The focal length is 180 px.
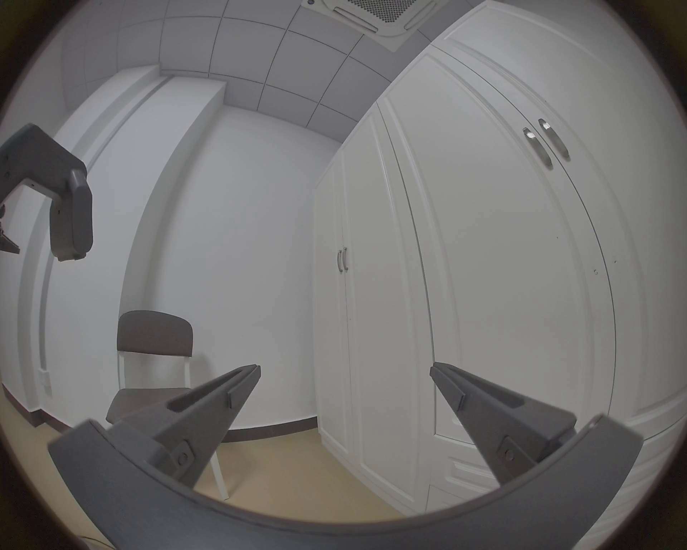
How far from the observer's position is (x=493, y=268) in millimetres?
306

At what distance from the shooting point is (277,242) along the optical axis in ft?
4.261

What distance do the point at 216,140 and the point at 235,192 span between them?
61.0 cm

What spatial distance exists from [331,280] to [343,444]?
2.662ft

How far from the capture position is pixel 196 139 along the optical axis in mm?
1091

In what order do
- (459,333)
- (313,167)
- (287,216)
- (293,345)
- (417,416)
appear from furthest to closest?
(313,167), (287,216), (293,345), (417,416), (459,333)

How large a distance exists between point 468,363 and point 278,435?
4.204ft

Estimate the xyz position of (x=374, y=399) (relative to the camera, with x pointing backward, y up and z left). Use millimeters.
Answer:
(-569, -434, -112)

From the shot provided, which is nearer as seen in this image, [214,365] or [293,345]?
[214,365]

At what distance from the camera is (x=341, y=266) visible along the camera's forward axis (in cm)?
84.0

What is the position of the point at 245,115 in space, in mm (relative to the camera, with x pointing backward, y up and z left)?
(-1388, 1634, 990)

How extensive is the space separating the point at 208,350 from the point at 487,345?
50.66 inches

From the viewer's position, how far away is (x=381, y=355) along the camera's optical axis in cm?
57.1

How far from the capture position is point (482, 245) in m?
0.327

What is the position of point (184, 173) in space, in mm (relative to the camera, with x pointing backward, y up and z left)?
(-1012, 768, 1191)

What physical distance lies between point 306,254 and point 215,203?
2.560ft

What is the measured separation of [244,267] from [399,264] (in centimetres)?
102.1

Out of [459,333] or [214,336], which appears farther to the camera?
[214,336]

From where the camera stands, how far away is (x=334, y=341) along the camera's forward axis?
851 millimetres

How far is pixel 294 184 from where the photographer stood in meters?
1.489

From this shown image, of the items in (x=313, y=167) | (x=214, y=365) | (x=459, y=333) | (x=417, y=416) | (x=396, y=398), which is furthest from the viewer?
(x=313, y=167)

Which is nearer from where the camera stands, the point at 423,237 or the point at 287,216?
the point at 423,237

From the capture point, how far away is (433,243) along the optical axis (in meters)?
0.433
